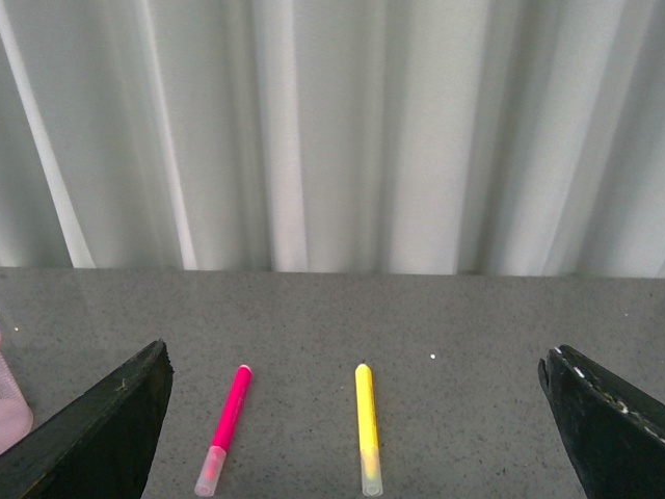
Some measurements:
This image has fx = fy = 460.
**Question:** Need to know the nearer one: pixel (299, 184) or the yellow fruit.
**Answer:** Not in frame.

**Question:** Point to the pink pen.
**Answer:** (224, 426)

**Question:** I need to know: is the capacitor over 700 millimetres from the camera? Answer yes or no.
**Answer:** Capacitor not found.

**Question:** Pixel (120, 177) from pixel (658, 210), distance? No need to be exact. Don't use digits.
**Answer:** Seven hundred eleven millimetres.

